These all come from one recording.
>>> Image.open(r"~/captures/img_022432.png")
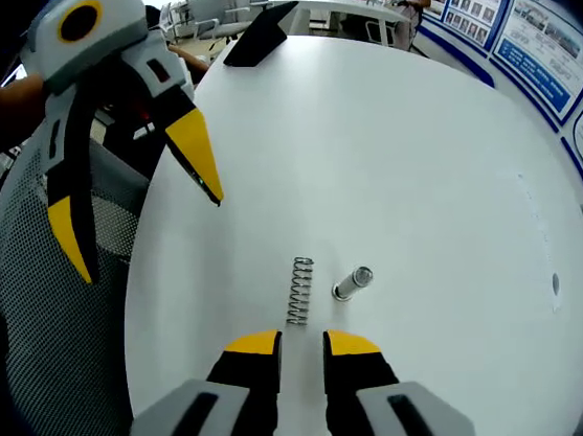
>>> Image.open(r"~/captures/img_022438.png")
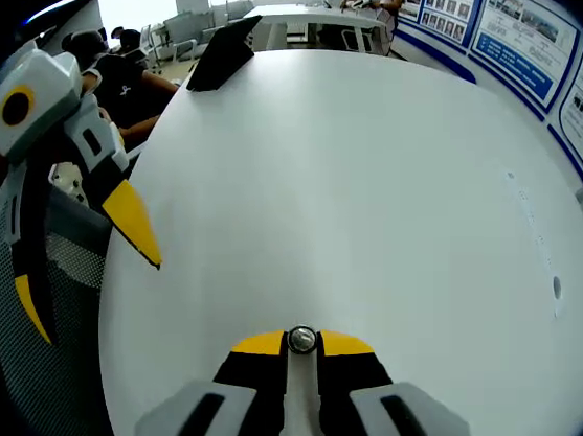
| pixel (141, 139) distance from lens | 0.597 m. |
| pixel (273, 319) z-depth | 0.148 m. |
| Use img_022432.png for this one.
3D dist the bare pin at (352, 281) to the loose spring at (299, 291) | 0.061 m. |
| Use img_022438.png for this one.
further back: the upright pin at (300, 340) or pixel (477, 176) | Pixel (477, 176). |
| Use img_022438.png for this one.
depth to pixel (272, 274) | 0.167 m. |
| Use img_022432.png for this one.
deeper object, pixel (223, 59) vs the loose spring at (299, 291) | Pixel (223, 59). |
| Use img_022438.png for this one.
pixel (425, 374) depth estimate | 0.116 m. |
